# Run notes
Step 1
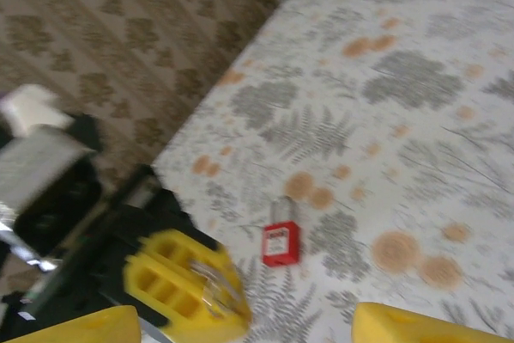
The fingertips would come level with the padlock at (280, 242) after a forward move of 9.6 inches.
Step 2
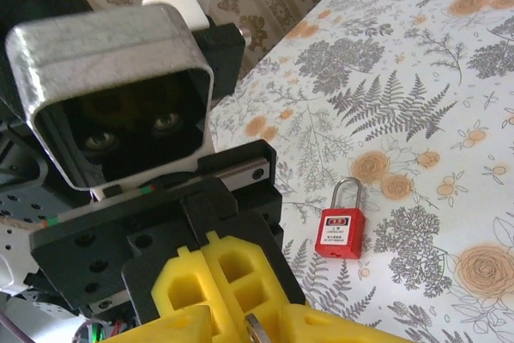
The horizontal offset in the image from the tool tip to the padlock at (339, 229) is 3.7 inches to the right.
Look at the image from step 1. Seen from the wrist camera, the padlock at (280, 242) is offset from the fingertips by 1.7 inches to the right.
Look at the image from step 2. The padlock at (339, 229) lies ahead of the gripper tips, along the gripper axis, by 8.0 inches.
